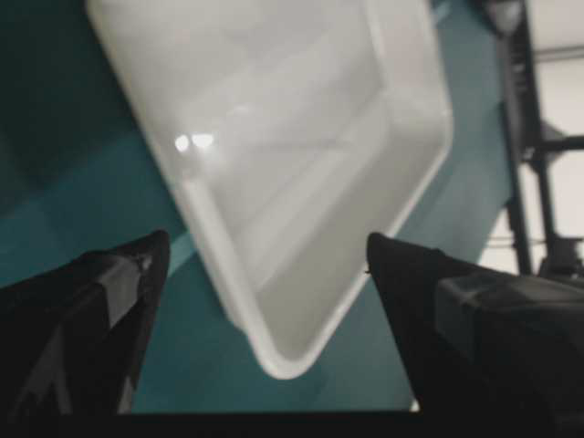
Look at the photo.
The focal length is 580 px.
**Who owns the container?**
Can't tell from the photo.

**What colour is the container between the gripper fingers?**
The container is white.

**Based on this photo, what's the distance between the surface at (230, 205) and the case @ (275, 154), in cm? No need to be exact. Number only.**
5

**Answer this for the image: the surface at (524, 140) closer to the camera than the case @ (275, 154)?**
No

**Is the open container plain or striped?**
Plain

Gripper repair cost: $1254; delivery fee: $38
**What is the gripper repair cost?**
The gripper repair cost is $1254.

